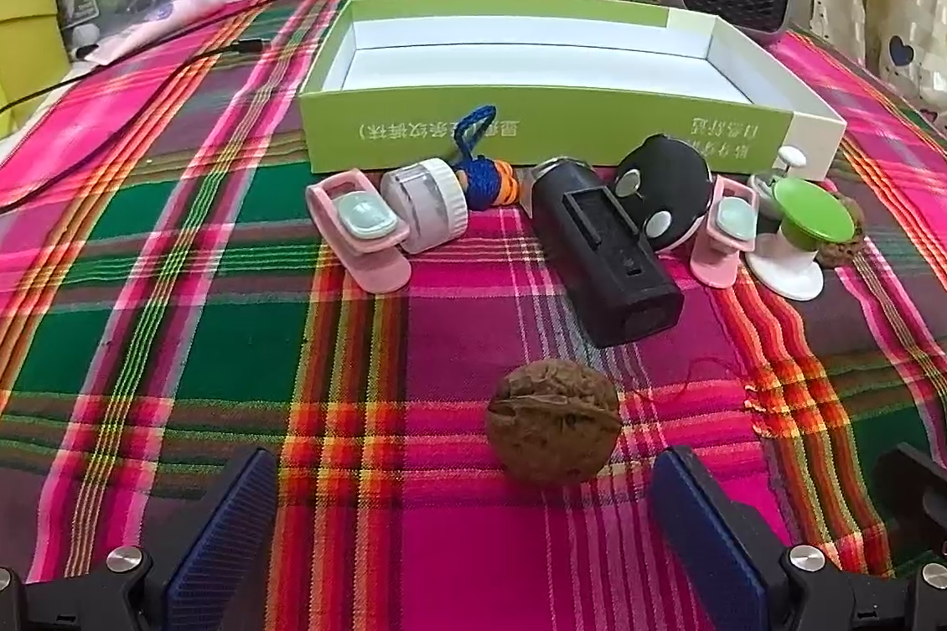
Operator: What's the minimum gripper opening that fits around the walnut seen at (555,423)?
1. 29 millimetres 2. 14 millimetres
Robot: 1.
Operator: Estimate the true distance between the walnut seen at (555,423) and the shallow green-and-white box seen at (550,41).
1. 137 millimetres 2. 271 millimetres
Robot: 2.
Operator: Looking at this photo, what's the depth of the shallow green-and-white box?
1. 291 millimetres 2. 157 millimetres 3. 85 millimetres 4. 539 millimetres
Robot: 1.
